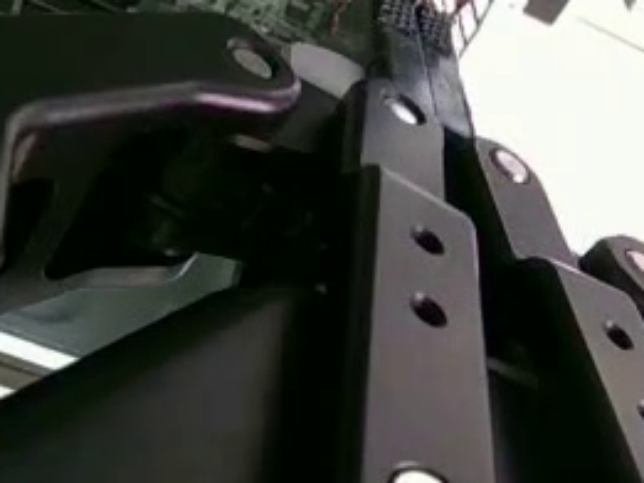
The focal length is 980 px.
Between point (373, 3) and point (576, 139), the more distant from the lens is point (576, 139).
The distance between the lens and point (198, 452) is 2.9 inches.
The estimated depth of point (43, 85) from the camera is 3.7 inches.
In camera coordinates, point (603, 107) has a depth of 15.8 inches.
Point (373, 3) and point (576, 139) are 10.4 inches apart.
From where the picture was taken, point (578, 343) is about 3.9 inches away.
